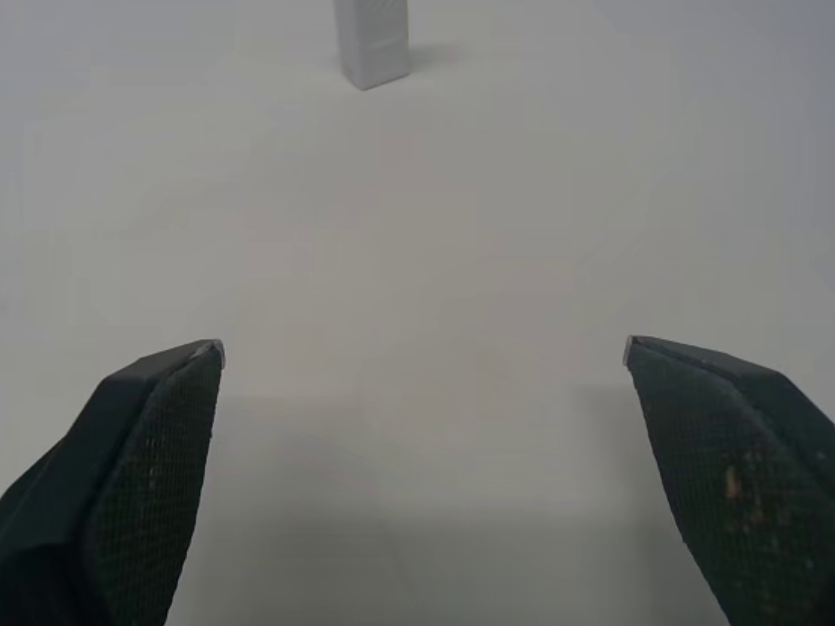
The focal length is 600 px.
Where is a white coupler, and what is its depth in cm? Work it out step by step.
Location: (370, 20)
Endpoints: (336, 27), (407, 19)
Span in the image = √((407 − 336)² + (27 − 19)²) = 71 px
Physical span ≈ 2.5 cm
Distance = focal length × physical span ÷ span in the image = 600 × 2.5 ÷ 71 = 21.1 cm
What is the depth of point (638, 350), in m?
0.10
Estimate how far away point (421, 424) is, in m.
0.12
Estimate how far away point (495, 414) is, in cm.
11.5
